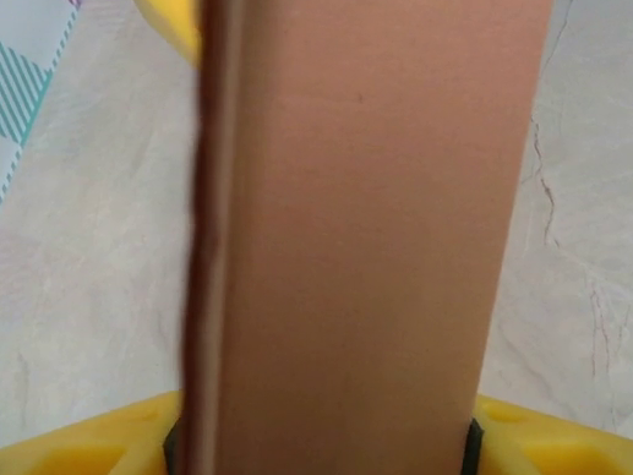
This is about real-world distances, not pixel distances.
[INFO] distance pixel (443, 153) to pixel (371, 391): 34mm
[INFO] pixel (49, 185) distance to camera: 416mm
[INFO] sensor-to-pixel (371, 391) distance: 68mm
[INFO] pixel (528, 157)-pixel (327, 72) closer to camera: Pixel (327, 72)
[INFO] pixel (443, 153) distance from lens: 62mm
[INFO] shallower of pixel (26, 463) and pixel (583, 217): Pixel (26, 463)
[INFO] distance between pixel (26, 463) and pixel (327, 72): 65mm
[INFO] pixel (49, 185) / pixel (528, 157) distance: 384mm
